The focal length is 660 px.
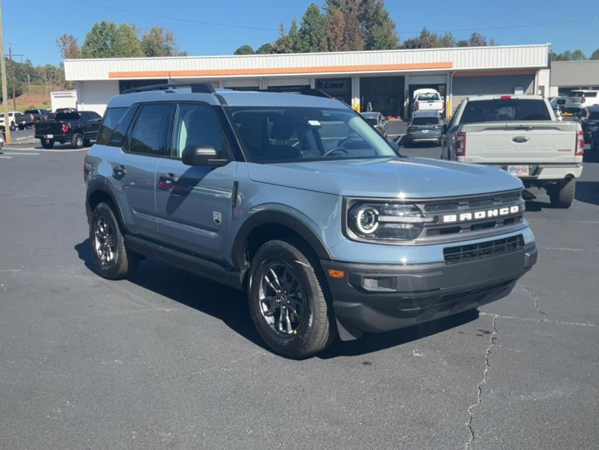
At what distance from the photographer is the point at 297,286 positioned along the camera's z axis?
486 centimetres

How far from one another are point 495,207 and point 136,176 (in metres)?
3.54

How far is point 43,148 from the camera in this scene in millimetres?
33188

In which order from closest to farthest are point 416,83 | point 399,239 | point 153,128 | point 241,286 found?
point 399,239 < point 241,286 < point 153,128 < point 416,83

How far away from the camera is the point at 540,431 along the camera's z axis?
3.80 m

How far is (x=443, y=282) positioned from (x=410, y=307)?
278 mm

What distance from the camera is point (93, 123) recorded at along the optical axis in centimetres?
3275

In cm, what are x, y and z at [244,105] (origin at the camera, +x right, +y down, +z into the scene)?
(-48, -105, 580)

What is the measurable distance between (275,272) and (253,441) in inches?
61.3

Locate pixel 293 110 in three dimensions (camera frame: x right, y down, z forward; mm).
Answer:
(-59, -1049, 6055)

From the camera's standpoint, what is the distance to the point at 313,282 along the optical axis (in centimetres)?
465

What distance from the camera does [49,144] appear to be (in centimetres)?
3266

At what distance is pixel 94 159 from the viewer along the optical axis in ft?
24.7

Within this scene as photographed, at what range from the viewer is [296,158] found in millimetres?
5496

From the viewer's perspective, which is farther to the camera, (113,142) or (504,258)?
(113,142)

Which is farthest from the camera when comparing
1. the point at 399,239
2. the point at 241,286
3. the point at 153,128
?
the point at 153,128

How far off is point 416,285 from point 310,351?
0.99m

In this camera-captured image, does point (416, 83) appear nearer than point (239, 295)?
No

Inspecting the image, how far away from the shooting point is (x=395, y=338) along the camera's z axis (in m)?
5.41

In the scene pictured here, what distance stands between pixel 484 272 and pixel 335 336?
3.84 feet

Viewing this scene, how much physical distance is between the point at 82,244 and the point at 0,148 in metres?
24.1

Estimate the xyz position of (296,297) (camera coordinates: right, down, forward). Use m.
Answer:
(-0.02, 0.54, 4.89)

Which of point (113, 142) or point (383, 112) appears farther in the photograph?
point (383, 112)
